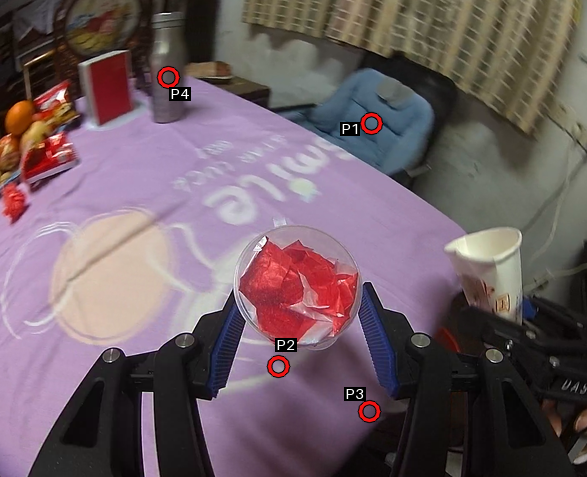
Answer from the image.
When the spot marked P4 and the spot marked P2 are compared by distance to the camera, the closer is the spot marked P2.
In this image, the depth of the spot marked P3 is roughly 164 mm.
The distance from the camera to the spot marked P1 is 817 mm.
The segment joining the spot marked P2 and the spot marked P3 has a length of 81 mm.
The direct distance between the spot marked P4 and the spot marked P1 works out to 688 mm.
